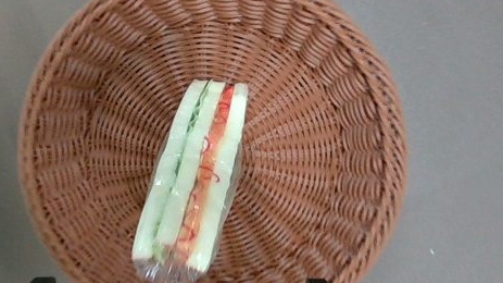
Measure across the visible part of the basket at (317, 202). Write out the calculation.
True size: about 29.1 cm
Opposite edges: (19, 152), (405, 152)
Apparent size = 405 - 19 = 386 px
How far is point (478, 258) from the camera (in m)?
0.364
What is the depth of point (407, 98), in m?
0.348
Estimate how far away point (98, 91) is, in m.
0.359
